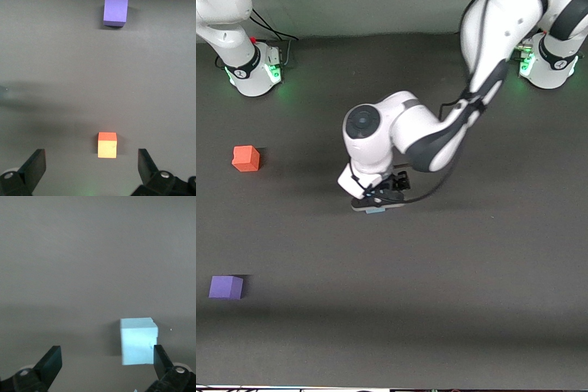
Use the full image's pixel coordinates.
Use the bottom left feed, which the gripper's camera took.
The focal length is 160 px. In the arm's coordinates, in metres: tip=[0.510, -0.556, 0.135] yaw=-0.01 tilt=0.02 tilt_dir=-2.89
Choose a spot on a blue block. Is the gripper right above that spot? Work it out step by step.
Blue block: at (138, 340)
Going straight down, the gripper lands at: (114, 320)
Gap right in the picture ~ 0.042 m
Gap up in the picture ~ -0.022 m
Picture right, in the arm's axes = (cos(yaw), sin(yaw)) = (cos(-0.01), sin(-0.01)) = (1.000, -0.010)
Picture up, in the arm's axes = (-sin(yaw), cos(yaw)) = (0.010, 1.000)
Move = gap right * picture right + gap up * picture up = 0.042 * (1.000, -0.010) + (-0.022) * (0.010, 1.000) = (0.042, -0.022) m
Target = tip + move = (0.510, -0.556) + (0.042, -0.022) = (0.552, -0.578) m
Length of the move = sqrt(0.042**2 + (-0.022)**2) = 0.047 m
Lined up (within 0.02 m)? 0.047 >= 0.02, so no
